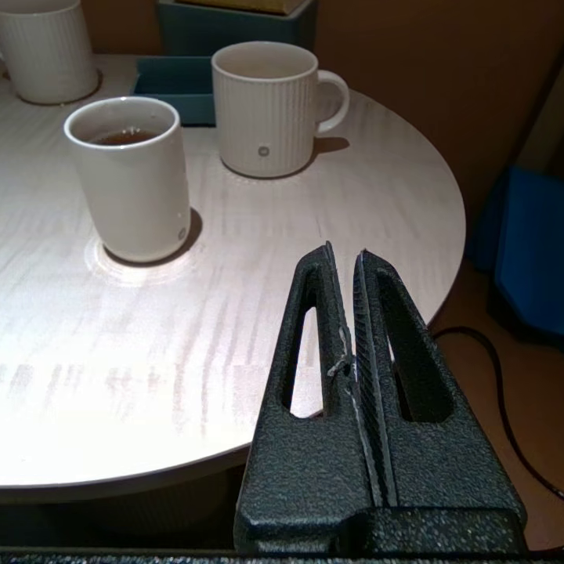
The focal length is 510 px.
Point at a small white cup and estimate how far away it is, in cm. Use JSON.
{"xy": [35, 32], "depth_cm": 52.7}
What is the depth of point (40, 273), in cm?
37.8
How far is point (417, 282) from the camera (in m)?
0.36
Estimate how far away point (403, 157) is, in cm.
48.6
